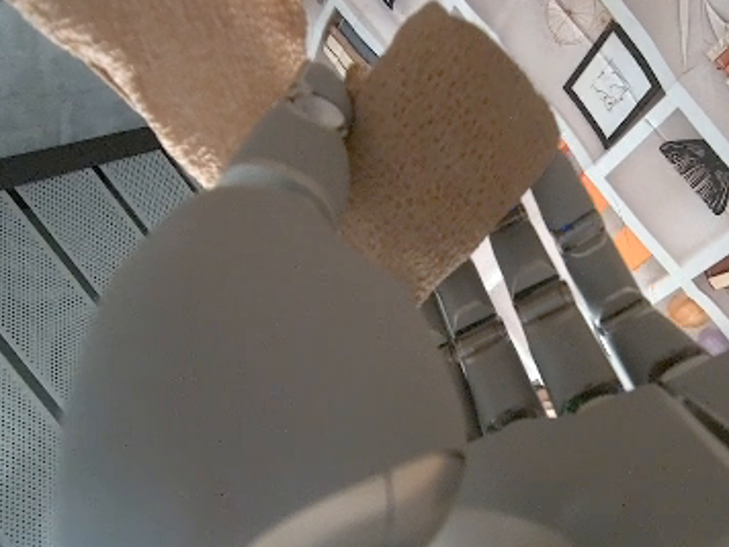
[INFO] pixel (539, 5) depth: 59.4 centimeters
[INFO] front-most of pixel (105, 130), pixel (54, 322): pixel (54, 322)
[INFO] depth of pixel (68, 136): 141.0 centimeters
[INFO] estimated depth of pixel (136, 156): 149.2 centimeters
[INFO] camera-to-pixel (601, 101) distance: 59.0 centimeters
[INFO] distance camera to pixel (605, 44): 56.6 centimeters
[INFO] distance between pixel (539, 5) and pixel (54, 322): 118.9 centimeters
